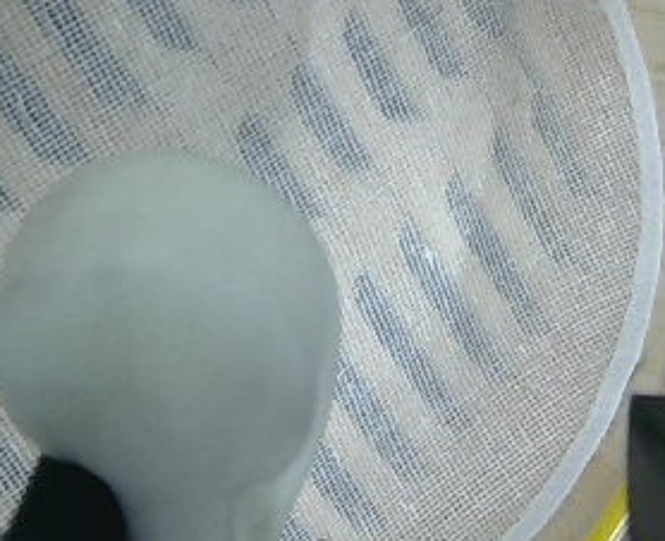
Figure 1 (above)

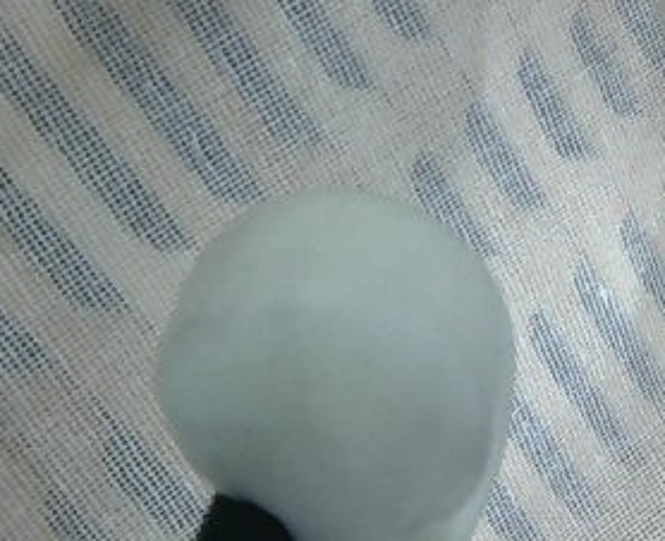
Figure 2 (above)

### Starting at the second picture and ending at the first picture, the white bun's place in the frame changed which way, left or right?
Left.

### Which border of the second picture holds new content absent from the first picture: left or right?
Left.

